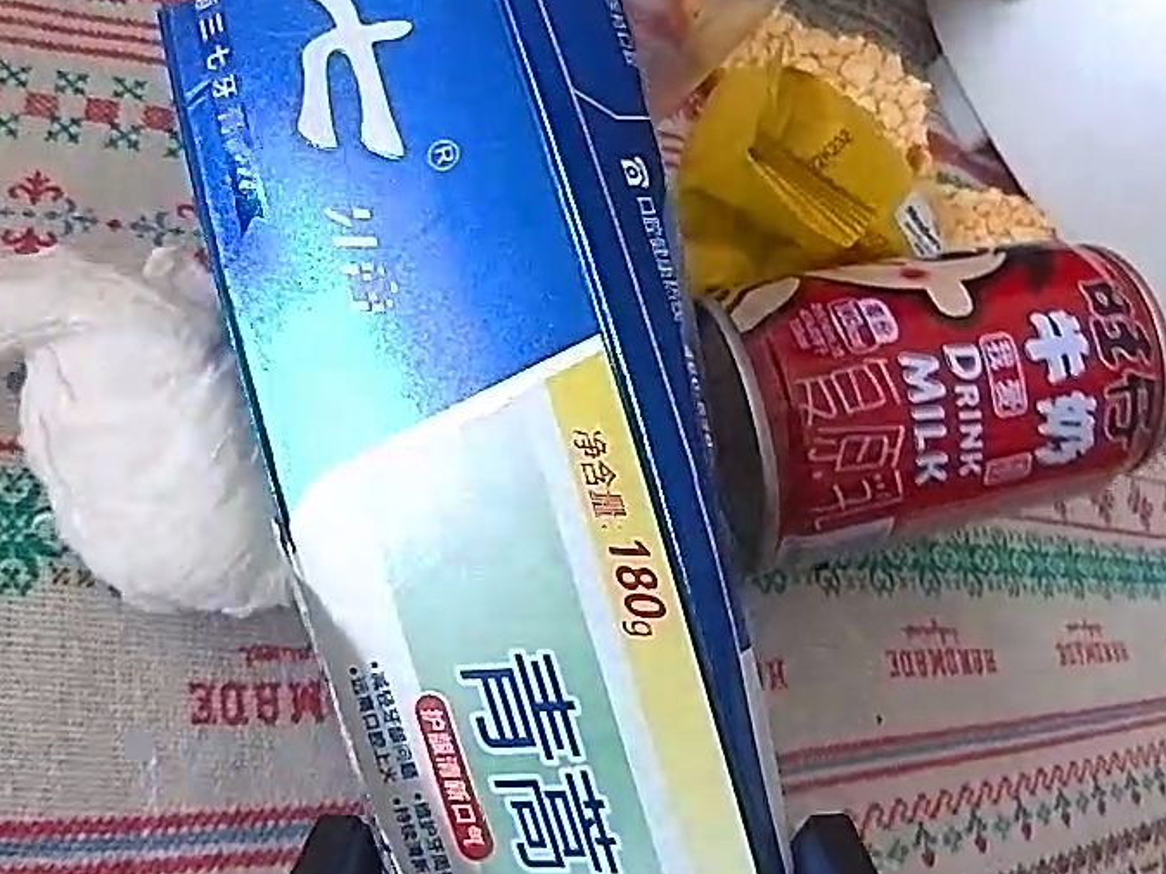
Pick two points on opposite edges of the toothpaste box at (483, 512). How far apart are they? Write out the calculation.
True size ≈ 4.3 cm
Opposite edges: (286, 557), (713, 462)
Apparent size = sqrt((713 - 286)^2 + (557 - 462)^2) = 437 px
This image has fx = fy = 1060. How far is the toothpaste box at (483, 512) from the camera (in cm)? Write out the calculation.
Distance = focal length * true size / apparent size = 1060 * 4.3 / 437 = 10.4 cm
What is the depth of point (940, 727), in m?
0.22
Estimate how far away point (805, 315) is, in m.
0.17
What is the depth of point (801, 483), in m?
0.16
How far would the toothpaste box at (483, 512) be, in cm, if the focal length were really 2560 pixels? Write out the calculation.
Distance = focal length * true size / apparent size = 2560 * 4.3 / 437 = 25.2 cm
